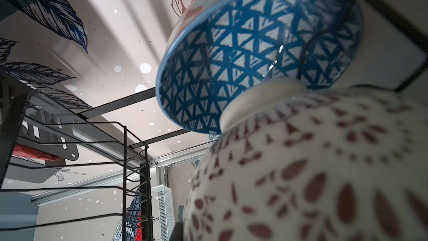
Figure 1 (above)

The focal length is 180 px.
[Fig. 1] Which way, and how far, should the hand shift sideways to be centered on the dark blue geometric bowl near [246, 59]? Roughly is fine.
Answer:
Right: 4 cm
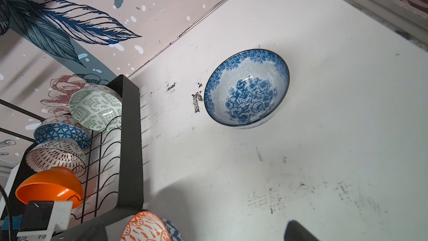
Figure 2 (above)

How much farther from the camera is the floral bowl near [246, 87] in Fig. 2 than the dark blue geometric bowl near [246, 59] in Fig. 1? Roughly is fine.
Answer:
15 cm
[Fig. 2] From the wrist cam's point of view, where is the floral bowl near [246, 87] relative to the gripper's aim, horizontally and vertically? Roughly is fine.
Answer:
Right: 9 cm and up: 1 cm
